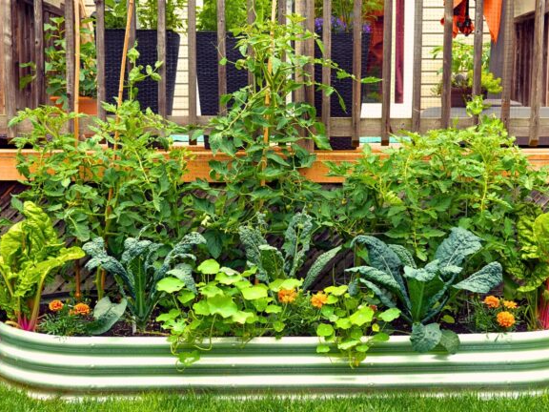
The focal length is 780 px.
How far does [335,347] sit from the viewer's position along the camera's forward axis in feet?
9.92

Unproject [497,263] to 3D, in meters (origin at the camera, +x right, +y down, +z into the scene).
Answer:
(0.91, 0.24, 3.15)

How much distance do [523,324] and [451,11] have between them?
154 cm

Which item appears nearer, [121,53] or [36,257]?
[36,257]

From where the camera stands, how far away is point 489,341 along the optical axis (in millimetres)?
3061

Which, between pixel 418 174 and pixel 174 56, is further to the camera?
pixel 174 56

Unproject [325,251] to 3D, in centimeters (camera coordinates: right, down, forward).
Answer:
(25, 22, 383)

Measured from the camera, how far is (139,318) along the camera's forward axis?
3.31 meters

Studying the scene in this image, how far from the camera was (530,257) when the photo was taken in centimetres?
335

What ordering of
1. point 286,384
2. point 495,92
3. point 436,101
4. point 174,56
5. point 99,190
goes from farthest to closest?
point 436,101 → point 495,92 → point 174,56 → point 99,190 → point 286,384

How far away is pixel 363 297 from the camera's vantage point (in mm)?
3260

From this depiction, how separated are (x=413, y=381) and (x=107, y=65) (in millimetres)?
2183

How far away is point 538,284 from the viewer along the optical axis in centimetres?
330

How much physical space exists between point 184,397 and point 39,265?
0.80 m

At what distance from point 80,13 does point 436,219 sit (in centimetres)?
223

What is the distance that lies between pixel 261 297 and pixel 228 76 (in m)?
1.39

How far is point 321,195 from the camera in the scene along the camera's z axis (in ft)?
11.8

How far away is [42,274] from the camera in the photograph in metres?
3.23

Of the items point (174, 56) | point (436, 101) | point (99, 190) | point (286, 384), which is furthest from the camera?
point (436, 101)

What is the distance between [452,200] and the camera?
3.50 meters

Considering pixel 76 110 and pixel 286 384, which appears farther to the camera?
pixel 76 110

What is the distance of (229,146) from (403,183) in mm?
781

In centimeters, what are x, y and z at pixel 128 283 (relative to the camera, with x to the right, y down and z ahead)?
(-62, 33, 330)
